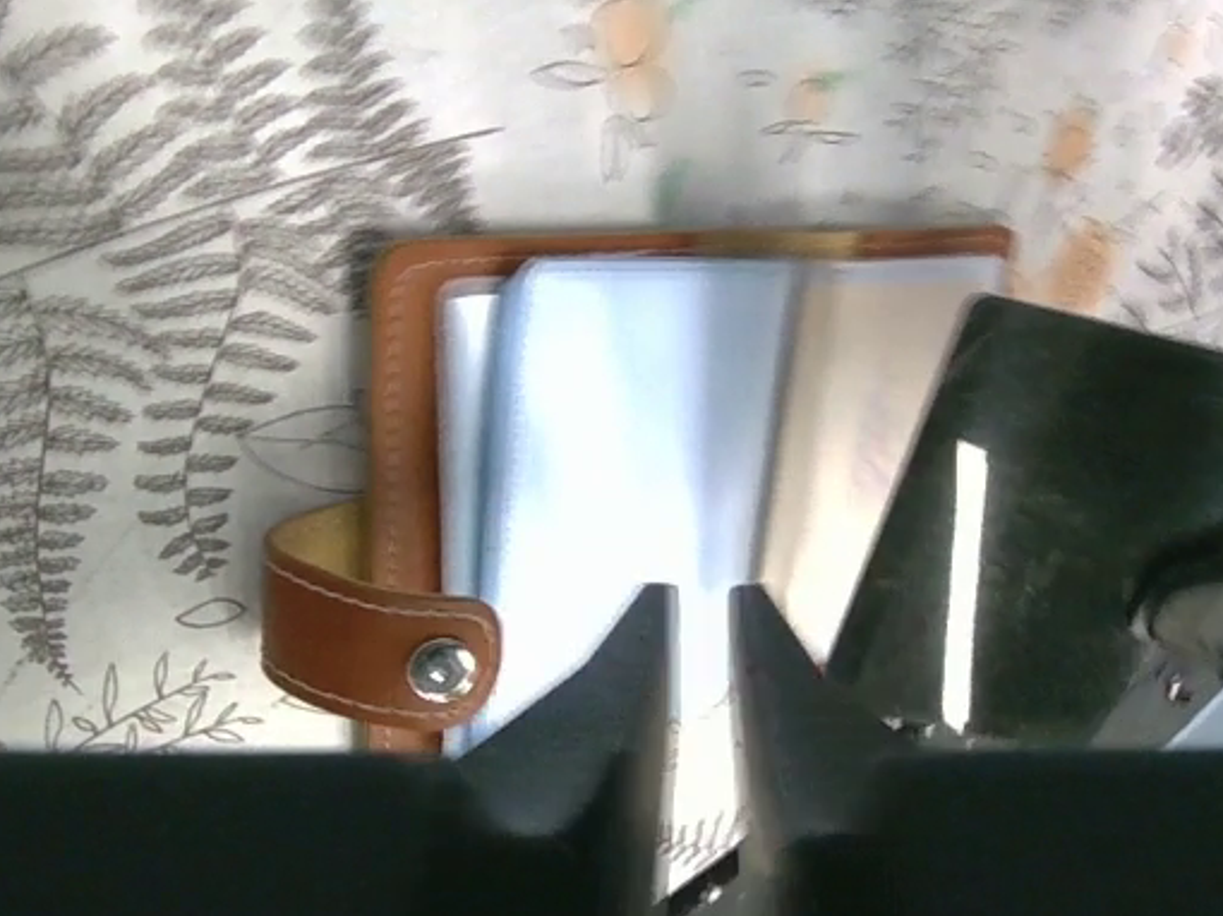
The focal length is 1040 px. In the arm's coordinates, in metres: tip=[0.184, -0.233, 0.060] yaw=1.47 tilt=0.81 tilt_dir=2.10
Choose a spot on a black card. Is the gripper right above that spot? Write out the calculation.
Black card: at (1053, 514)
Going straight down, the gripper lands at: (565, 501)
Error right in the image ≈ 0.052 m
Error up in the image ≈ 0.004 m
Image right, in the arm's axes = (cos(yaw), sin(yaw)) = (cos(1.47), sin(1.47)) = (0.101, 0.995)
Image up, in the arm's axes = (-sin(yaw), cos(yaw)) = (-0.995, 0.101)
Move = error right × image right + error up × image up = 0.052 × (0.101, 0.995) + 0.004 × (-0.995, 0.101) = (0.001, 0.052) m
Target = tip + move = (0.184, -0.233) + (0.001, 0.052) = (0.185, -0.181) m
Distance to move = √(0.001² + 0.052²) = 0.052 m
Lined up (within 0.02 m)? 0.052 ≥ 0.02, so no
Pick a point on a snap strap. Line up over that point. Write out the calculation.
Snap strap: at (396, 655)
Going straight down, the gripper lands at: (565, 501)
Error right in the image ≈ -0.039 m
Error up in the image ≈ -0.006 m
Image right, in the arm's axes = (cos(yaw), sin(yaw)) = (cos(1.47), sin(1.47)) = (0.101, 0.995)
Image up, in the arm's axes = (-sin(yaw), cos(yaw)) = (-0.995, 0.101)
Move = error right × image right + error up × image up = -0.039 × (0.101, 0.995) + (-0.006) × (-0.995, 0.101) = (0.002, -0.039) m
Target = tip + move = (0.184, -0.233) + (0.002, -0.039) = (0.186, -0.272) m
Distance to move = √(0.002² + (-0.039)²) = 0.039 m
Lined up before moving (within 0.02 m)? 0.039 ≥ 0.02, so no
